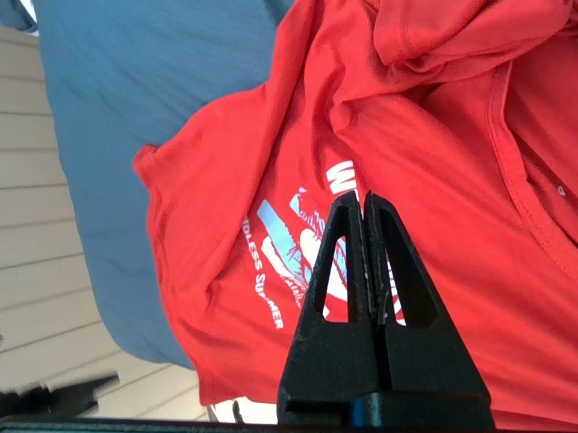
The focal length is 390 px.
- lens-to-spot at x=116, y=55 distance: 584 millimeters
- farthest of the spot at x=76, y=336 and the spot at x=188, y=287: the spot at x=76, y=336
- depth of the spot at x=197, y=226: 466 millimeters
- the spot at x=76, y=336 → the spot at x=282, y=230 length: 1309 millimeters
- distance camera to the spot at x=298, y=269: 358 millimeters
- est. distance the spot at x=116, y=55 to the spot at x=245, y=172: 346 millimeters
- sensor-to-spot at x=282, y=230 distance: 372 millimeters
